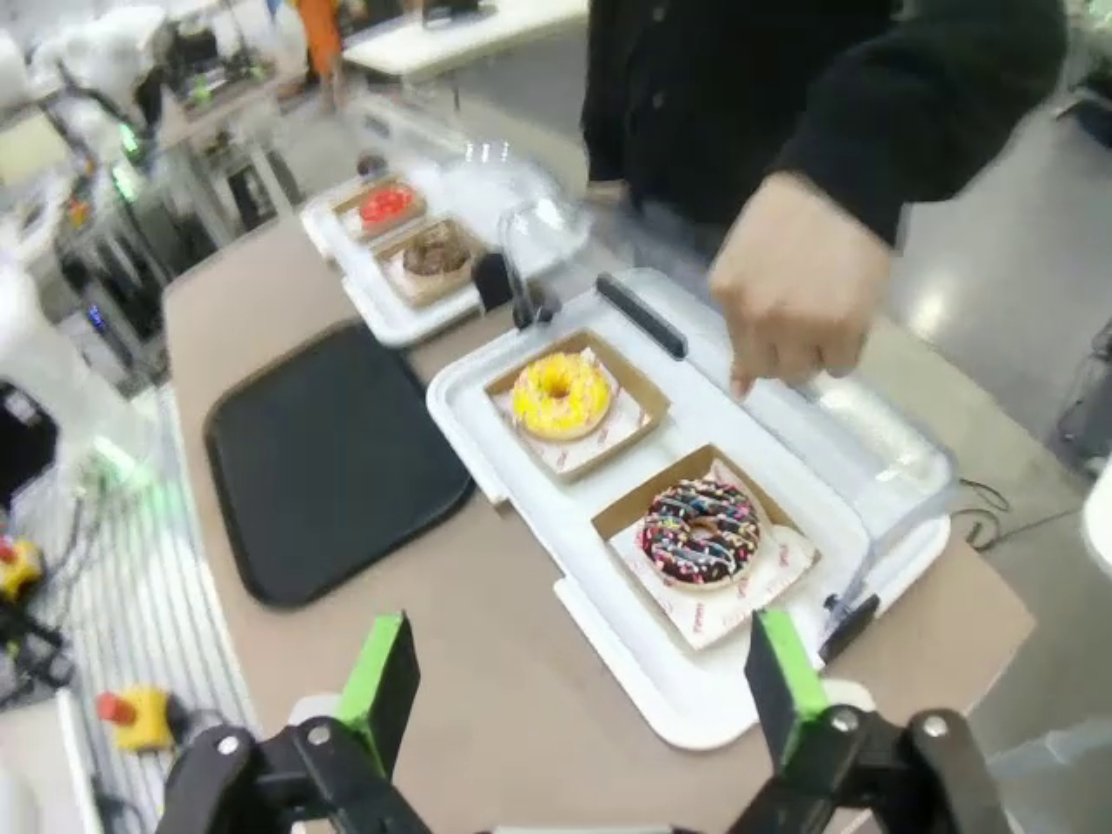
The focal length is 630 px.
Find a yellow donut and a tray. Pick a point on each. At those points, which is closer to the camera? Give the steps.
Yellow donut: pixel (562, 395), depth ~ 57.1 cm
Tray: pixel (688, 694), depth ~ 40.3 cm
Depths: 40.3 < 57.1
Answer: tray
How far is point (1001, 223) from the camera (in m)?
1.58
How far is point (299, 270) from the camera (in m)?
0.86
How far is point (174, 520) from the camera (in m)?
0.73
